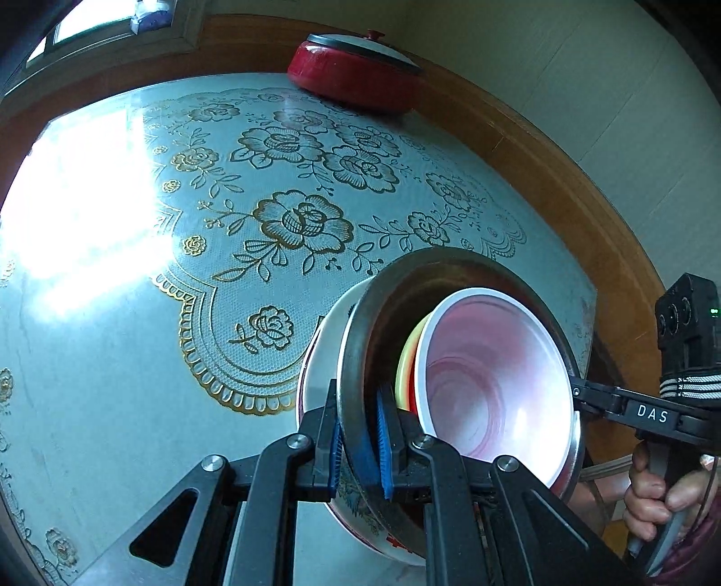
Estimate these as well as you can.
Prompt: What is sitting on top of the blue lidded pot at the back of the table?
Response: The lidded pot is red, not blue, and only its lid is on top.

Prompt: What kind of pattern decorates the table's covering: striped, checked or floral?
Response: Floral

Prompt: Guess how far pixel (294, 262) is from the lens.
Response: Around 23.2 cm

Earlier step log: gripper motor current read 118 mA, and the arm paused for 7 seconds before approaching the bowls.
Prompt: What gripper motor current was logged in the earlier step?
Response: 118 mA

Prompt: Say the depth of pixel (239, 407).
Response: Around 15.9 cm

Prompt: Between the nested yellow bowl at pixel (405, 360) and the white-rimmed pink bowl at pixel (487, 387), which is at greater depth?
Response: The white-rimmed pink bowl

Prompt: Checking: how far is the table at pixel (134, 360) from my camera right now?
Response: Around 14.1 cm

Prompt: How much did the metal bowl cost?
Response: The photo can't show what the metal bowl cost.

